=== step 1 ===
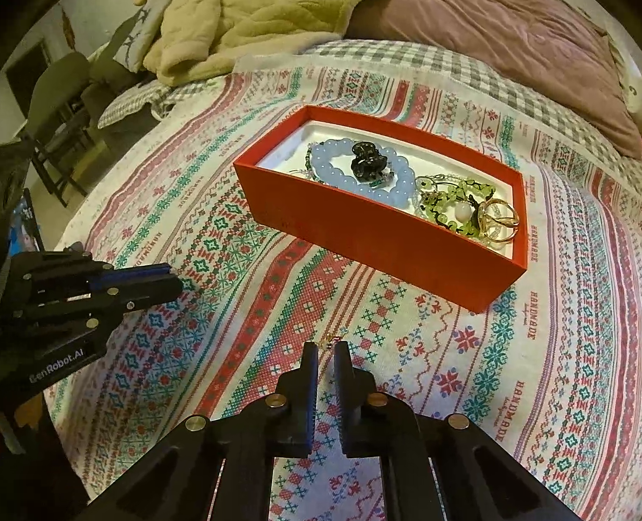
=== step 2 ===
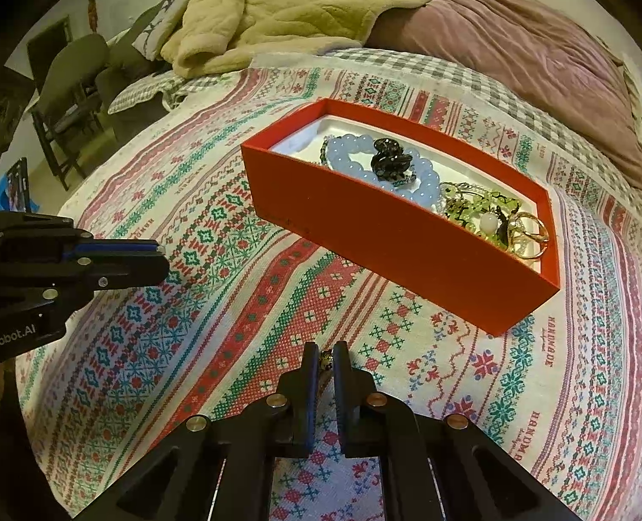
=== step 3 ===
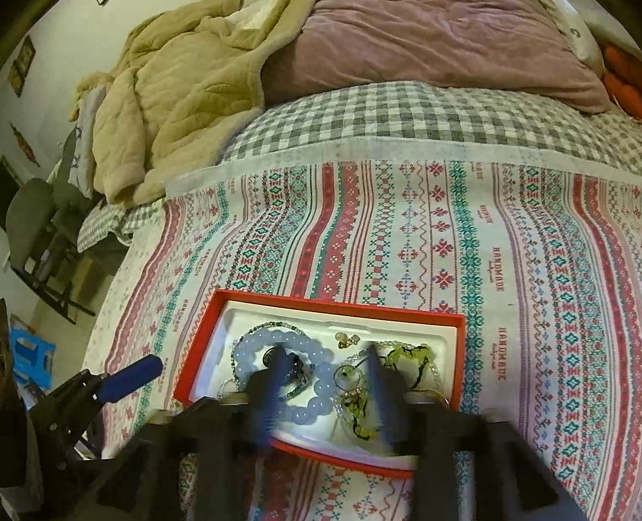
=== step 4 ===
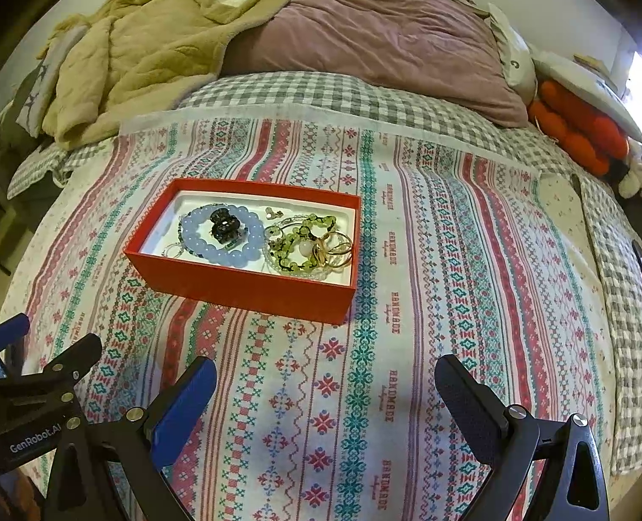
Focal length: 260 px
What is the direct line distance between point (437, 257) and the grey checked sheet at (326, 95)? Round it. 32 cm
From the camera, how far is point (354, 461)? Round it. 14 cm
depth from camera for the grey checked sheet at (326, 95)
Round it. 37 cm
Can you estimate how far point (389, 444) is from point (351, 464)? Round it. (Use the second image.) 6 cm
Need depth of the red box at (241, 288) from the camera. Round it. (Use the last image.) 17 cm
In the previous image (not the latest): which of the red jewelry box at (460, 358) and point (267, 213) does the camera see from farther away Point (267, 213)
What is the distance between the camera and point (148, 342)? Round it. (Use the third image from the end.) 12 cm
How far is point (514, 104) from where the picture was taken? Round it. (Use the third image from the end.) 27 cm
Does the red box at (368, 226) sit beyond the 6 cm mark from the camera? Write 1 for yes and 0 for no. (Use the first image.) 1
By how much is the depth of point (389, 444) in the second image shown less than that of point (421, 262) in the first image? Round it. 8 cm
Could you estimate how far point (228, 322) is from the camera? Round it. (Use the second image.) 13 cm
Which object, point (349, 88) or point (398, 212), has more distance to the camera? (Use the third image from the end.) Point (349, 88)
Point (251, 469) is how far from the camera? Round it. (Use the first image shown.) 5 cm
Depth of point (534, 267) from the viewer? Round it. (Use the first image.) 16 cm
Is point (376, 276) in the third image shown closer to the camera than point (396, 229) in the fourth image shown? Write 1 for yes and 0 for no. 1
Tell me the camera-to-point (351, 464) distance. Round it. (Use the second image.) 9 cm
